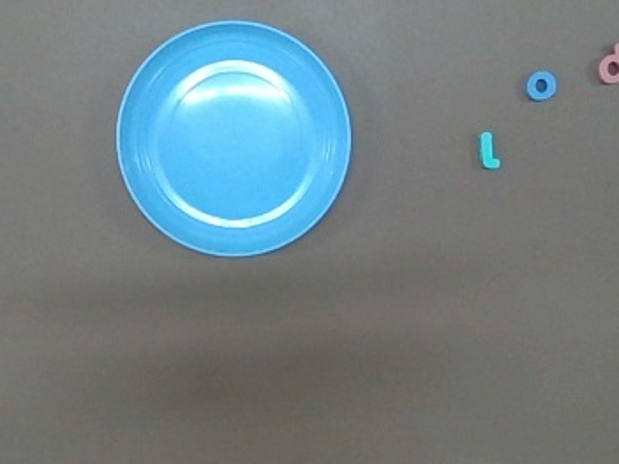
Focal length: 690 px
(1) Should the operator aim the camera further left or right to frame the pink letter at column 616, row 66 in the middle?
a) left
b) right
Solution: b)
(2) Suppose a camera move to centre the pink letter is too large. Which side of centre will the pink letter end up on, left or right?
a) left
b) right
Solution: a)
